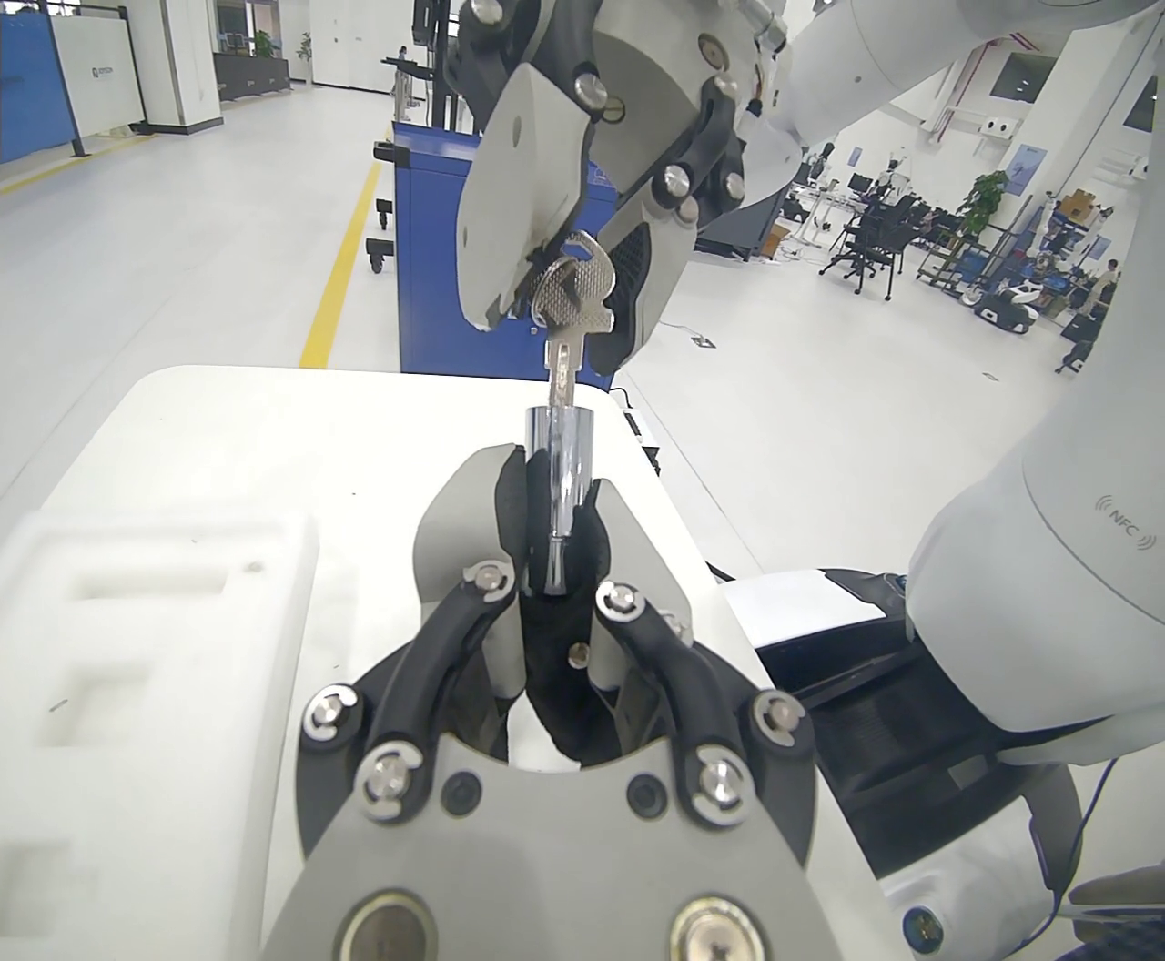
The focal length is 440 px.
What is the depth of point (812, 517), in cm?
162.0
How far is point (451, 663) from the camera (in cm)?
7.7
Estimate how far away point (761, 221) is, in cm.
433.0
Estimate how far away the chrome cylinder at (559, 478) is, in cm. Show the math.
Actual span ≈ 4.9 cm
Opposite edges: (559, 407), (559, 594)
Span in the image = 594 − 407 = 187 px
Distance from the camera = focal length × actual span / span in the image = 440 × 4.9 / 187 = 11.5 cm
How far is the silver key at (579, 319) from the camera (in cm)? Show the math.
Actual span ≈ 2.3 cm
Opposite edges: (532, 317), (612, 321)
Span in the image = √((612 − 532)² + (321 − 317)²) = 80 px
Distance from the camera = focal length × actual span / span in the image = 440 × 2.3 / 80 = 12.6 cm
